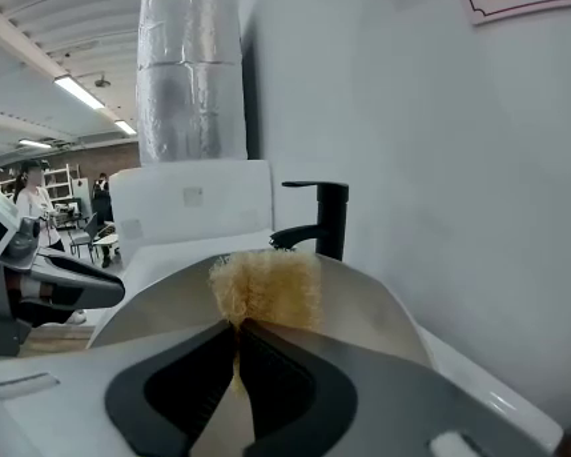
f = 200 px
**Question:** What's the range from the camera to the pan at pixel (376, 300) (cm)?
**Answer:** 20 cm

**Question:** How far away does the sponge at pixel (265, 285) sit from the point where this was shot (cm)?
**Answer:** 12 cm

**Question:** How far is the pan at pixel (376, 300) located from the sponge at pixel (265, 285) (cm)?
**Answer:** 14 cm

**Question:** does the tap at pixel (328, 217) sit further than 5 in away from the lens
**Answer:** yes

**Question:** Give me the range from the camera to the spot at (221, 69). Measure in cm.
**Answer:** 54 cm

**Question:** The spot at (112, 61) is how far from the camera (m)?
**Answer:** 1.43 m

